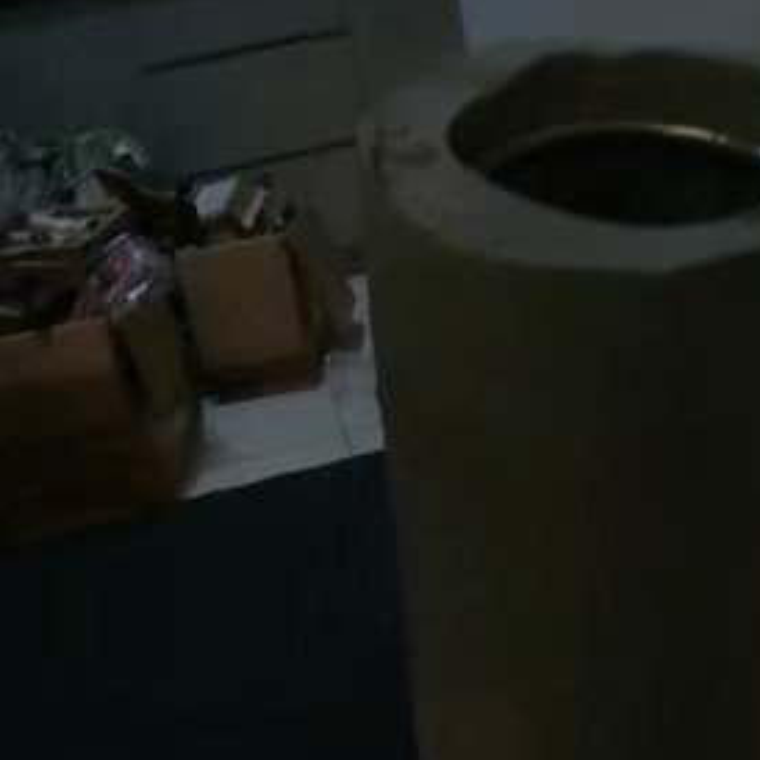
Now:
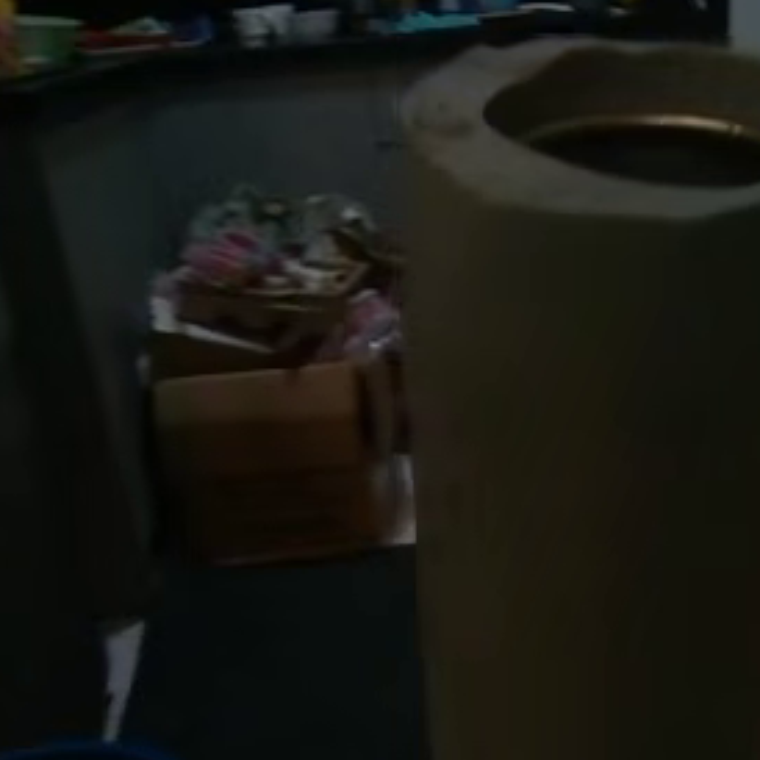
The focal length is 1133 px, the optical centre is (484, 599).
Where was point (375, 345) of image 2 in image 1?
[133, 294]
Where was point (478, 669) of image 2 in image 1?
on the gripper
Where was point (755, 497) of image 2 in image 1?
on the gripper
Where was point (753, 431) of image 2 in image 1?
on the gripper
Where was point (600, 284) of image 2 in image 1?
on the gripper
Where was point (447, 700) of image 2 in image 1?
on the gripper
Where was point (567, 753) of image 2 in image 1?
on the gripper
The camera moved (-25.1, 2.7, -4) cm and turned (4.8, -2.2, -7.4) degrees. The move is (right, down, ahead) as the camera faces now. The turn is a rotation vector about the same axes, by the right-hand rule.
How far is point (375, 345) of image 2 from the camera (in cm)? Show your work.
Match in image 1: (133, 294)
Lens distortion: small
Corrected for the turn = (133, 294) rotated by (-4.8, 2.2, 7.4) degrees = (221, 358)
Shift in x = 221 − 375 = -154 px
Pixels from centre = 221 − 484 = -263 px
Depth = (focal length × move right − pixels from centre × move ahead) ÷ shift = (1133 × (-25.1) − (-263) × (-4)) ÷ (-154) = (-28438.3 − 1052) ÷ (-154) = -29490.3 ÷ (-154) = 191.5 cm
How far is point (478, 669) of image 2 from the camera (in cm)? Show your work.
Match in image 1: it moves with the camera, so can't triangulate
Depth ≈ 6.5 cm
